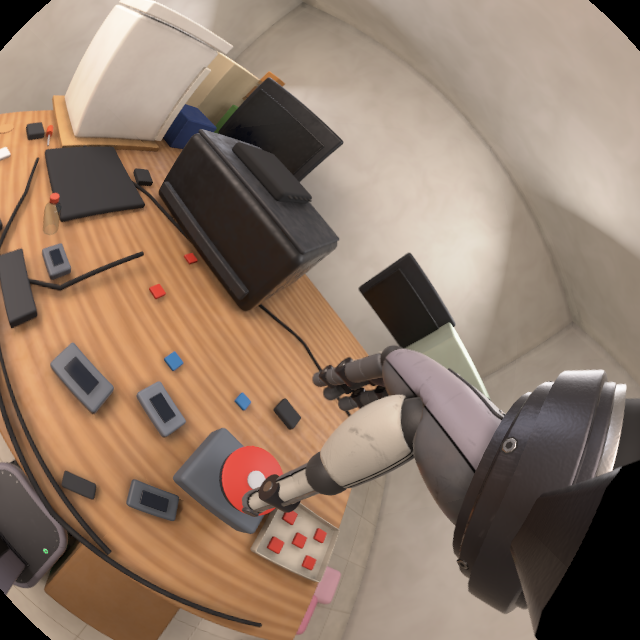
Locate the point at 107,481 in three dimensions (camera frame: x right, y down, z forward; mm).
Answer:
(-465, 353, 327)

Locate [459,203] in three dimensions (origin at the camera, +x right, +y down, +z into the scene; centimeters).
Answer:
(129.7, -108.4, 192.1)

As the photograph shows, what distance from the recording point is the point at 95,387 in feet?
1.30

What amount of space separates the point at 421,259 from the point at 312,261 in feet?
5.47

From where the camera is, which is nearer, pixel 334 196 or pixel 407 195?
pixel 407 195

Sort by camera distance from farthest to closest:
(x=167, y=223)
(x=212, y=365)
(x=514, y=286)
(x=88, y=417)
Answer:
(x=514, y=286) > (x=167, y=223) > (x=212, y=365) > (x=88, y=417)

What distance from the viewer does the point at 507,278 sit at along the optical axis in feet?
6.59

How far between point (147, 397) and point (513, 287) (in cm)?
287.4

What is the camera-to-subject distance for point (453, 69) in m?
1.03

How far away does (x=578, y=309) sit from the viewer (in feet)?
5.23

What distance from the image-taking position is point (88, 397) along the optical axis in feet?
1.22

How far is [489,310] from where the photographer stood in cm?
219.3

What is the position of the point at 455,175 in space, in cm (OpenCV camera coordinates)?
(125.2, -133.5, 182.6)

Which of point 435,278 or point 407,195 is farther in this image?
point 435,278

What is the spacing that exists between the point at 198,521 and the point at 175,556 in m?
0.12

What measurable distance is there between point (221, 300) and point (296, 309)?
1.459 ft

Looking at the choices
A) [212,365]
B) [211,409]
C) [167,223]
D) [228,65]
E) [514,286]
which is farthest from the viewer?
[514,286]

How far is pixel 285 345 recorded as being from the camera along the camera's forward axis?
1060 millimetres

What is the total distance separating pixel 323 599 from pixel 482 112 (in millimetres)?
3737

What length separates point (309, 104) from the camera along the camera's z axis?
6.318 feet

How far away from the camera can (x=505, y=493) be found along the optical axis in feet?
0.09

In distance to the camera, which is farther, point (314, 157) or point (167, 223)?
point (314, 157)

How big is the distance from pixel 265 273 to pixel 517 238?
94.81 inches
